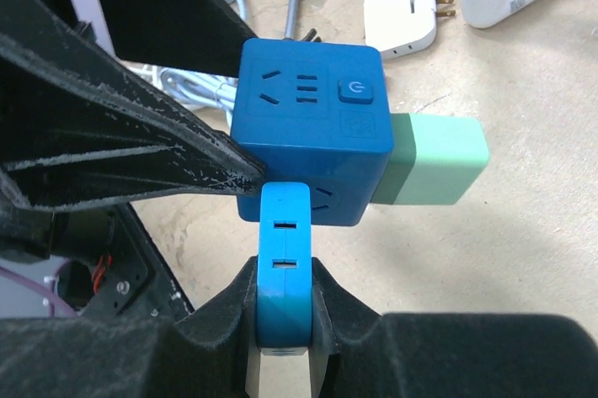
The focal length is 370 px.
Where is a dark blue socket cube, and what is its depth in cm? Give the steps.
Position in the image: (311, 114)
Opposite edges: (232, 126), (392, 139)
Size in pixels = sqrt((392 - 232)**2 + (139 - 126)**2) = 161 px
Real size ~ 5.7 cm
Distance = focal length * real size / size in pixels = 370 * 5.7 / 161 = 13.1 cm
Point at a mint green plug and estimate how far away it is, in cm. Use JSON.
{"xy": [438, 162], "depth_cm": 14.7}
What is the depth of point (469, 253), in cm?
24.4
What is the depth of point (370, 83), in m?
0.142
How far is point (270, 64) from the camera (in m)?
0.146
